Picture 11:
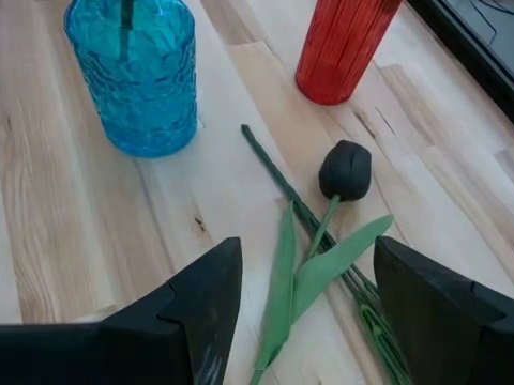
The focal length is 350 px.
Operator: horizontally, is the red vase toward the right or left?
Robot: right
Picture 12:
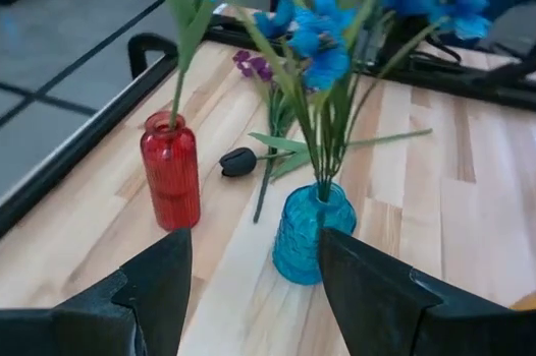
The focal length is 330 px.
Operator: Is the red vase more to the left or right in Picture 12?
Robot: left
